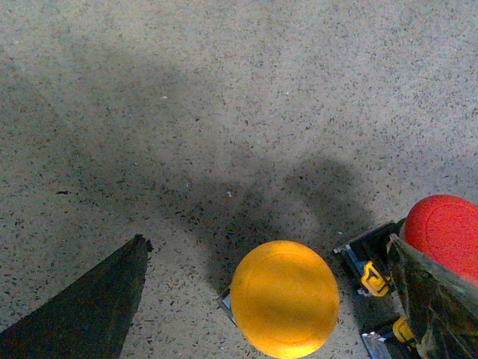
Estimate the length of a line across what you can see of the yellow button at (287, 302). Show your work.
True size ≈ 3.7 cm
Opposite edges: (243, 258), (325, 340)
Size in pixels = √((325 - 243)² + (340 - 258)²) = 116 px
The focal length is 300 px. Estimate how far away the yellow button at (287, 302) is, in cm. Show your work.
Depth = focal length · true size / size in pixels = 300 · 3.7 / 116 = 9.6 cm
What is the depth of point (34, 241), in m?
0.17
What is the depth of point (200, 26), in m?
0.25
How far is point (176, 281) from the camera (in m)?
0.17
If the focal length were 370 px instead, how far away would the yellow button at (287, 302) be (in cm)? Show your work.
Depth = focal length · true size / size in pixels = 370 · 3.7 / 116 = 11.8 cm
